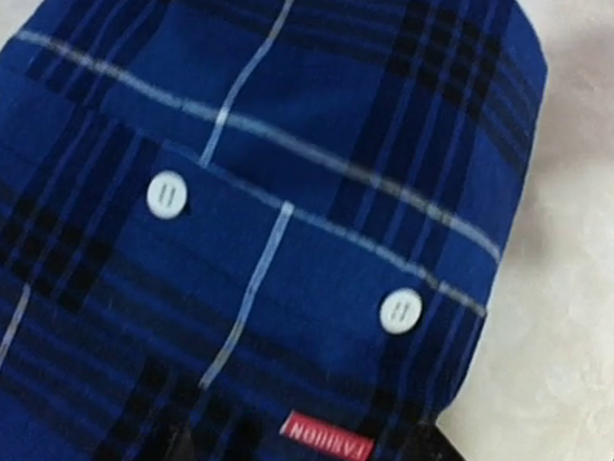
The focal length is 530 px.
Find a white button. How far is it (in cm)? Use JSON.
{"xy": [169, 191], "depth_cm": 15.1}
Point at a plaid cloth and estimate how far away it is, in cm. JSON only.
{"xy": [337, 93], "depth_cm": 16.5}
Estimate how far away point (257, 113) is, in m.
0.16
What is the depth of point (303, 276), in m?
0.14
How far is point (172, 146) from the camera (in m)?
0.16
